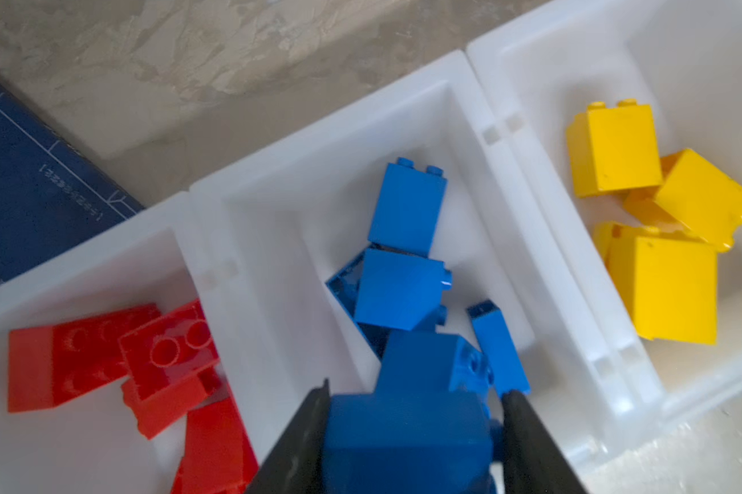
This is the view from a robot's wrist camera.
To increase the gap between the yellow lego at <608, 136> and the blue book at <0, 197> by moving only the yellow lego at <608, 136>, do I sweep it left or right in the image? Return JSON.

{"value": "right"}

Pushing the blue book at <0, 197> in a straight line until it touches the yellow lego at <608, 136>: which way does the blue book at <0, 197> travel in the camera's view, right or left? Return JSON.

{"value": "right"}

